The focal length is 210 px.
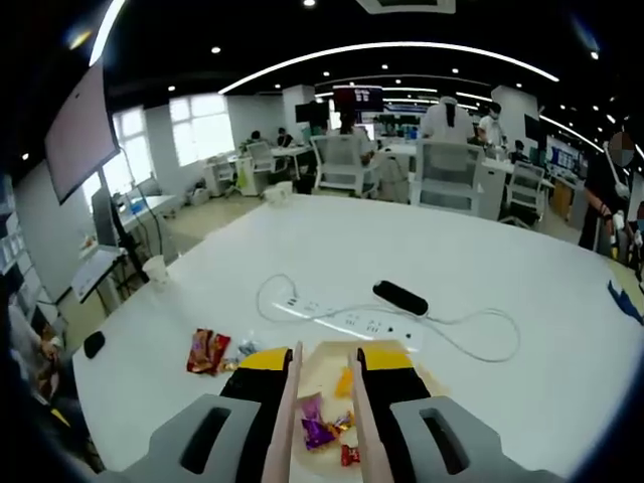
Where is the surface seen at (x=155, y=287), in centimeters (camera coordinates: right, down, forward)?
(-51.1, 11.4, 48.6)

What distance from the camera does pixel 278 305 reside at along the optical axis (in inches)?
16.23

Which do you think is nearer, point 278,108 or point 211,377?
point 211,377

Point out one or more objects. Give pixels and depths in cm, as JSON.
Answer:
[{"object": "white power strip", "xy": [353, 320], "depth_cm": 36.5}, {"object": "flat red snack packet", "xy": [202, 350], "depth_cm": 28.7}, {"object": "shallow pale oval container", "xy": [326, 369], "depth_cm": 27.9}, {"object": "round white table", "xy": [484, 292], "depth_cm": 36.3}]

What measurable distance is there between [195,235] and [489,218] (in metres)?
3.855

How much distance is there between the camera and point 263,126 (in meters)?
5.151

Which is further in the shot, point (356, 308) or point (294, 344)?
point (356, 308)

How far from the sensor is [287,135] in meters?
4.843

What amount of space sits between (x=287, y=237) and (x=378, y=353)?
1.896 ft

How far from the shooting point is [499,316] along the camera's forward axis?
302 mm

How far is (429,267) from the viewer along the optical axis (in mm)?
462

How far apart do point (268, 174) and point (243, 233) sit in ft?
11.012

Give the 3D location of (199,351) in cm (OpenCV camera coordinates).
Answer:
(-21.1, 17.2, 28.4)

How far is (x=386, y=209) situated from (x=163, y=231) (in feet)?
7.528

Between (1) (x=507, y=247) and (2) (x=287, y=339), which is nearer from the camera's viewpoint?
(2) (x=287, y=339)

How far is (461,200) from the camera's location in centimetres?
124.0

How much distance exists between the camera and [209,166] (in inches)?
148.27

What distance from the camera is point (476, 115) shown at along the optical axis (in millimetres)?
3799
